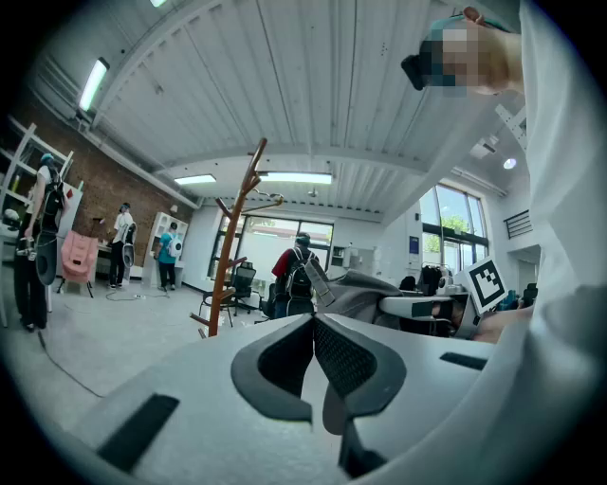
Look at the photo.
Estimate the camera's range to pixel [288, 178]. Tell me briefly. Approximately 2.15 m.
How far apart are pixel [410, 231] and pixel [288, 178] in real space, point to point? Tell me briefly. That's roughly 3.41 m.
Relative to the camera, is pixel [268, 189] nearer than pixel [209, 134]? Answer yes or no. No
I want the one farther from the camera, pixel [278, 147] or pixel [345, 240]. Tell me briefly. Pixel [345, 240] sits farther back.
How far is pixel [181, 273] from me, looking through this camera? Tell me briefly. Looks like 3.39 m.
